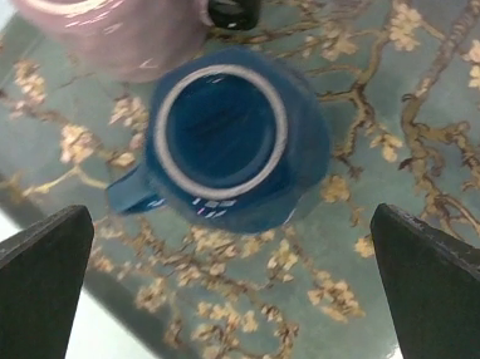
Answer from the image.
Q: Suppose the lens faces south horizontally: is the blossom-patterned rectangular tray at 459,42 more to the east or west of the image centre?
a) east b) west
A: b
Q: In a 1x2 grid whose cells are indexed by decreasing x, which cell contains the blossom-patterned rectangular tray at 459,42, column 1 or column 0?
a) column 1 b) column 0
A: b
